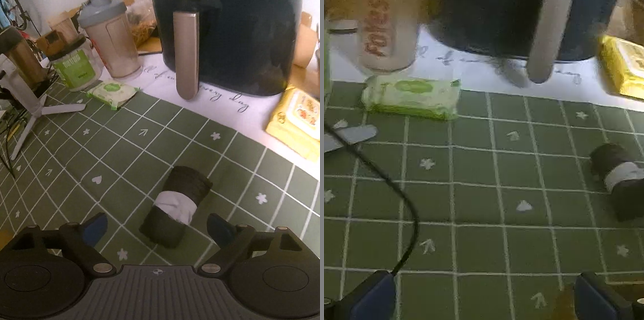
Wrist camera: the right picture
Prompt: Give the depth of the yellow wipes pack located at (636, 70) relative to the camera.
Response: It's 55.2 centimeters away.

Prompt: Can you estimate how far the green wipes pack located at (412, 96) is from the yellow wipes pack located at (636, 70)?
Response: About 31.9 centimeters.

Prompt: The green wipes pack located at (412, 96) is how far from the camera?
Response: Maybe 45.0 centimeters.

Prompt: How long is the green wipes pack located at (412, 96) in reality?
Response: About 10.8 centimeters.

